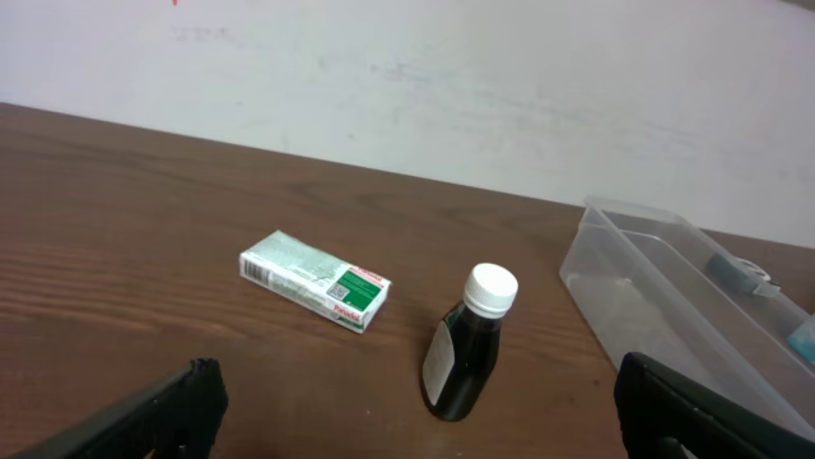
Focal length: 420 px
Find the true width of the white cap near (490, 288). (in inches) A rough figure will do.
1 inch

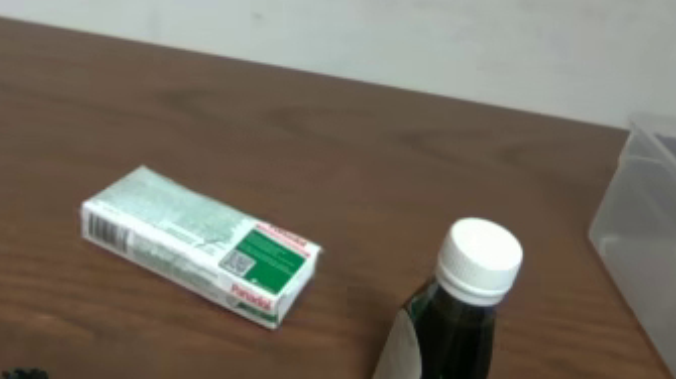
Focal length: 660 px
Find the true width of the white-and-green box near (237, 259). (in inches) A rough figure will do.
2 inches

